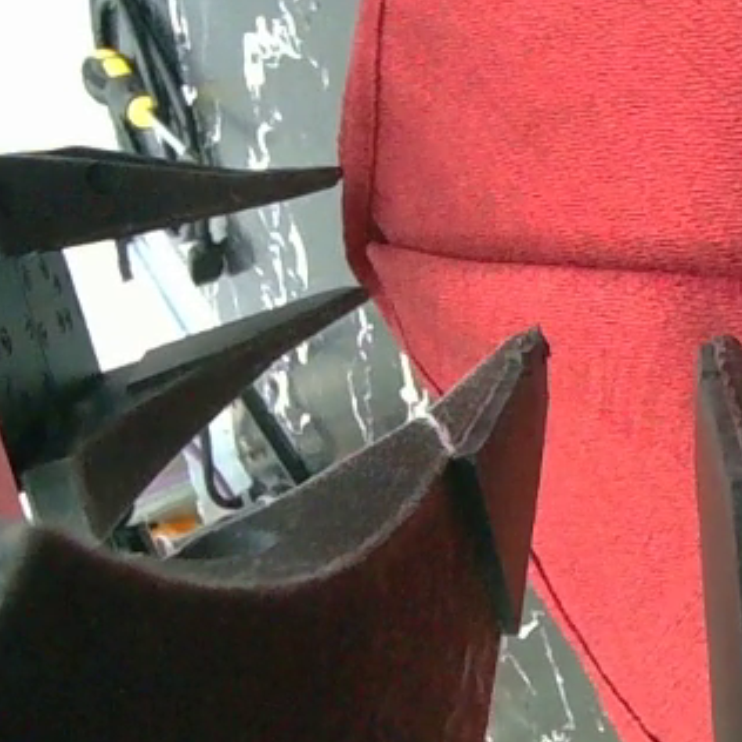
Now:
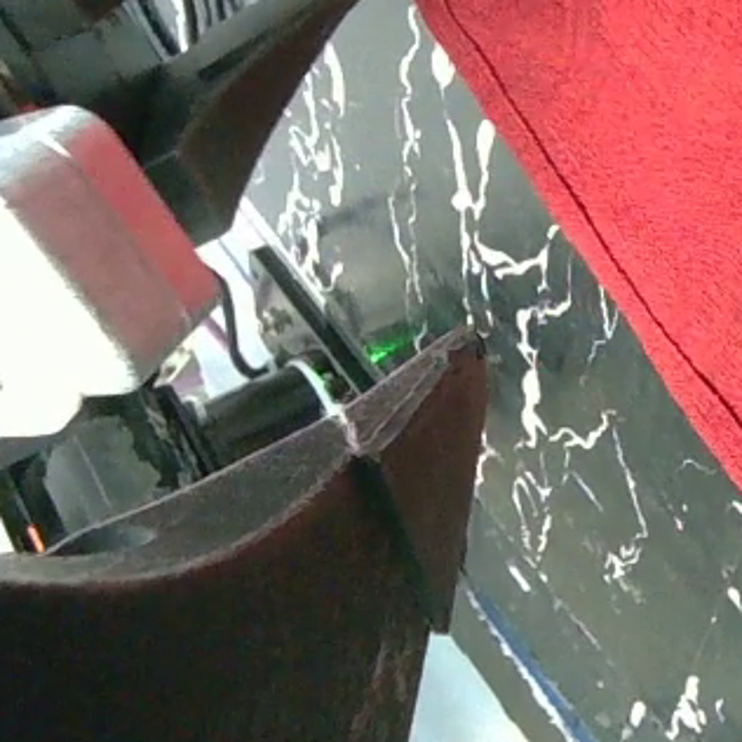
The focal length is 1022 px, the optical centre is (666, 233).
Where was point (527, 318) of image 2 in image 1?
hidden
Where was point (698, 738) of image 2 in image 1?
out of view
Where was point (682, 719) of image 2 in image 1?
out of view
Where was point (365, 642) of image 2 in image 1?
on the gripper
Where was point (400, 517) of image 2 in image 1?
on the gripper
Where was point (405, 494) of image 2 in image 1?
on the gripper
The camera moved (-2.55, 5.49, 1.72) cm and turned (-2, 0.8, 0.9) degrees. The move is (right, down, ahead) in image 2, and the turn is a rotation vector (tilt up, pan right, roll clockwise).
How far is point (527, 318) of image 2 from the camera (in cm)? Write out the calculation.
In image 1: hidden, so can't triangulate
Estimated depth ≈ 32.5 cm
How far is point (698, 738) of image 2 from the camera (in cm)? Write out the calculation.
In image 1: out of view, so can't triangulate
Estimated depth ≈ 33.4 cm
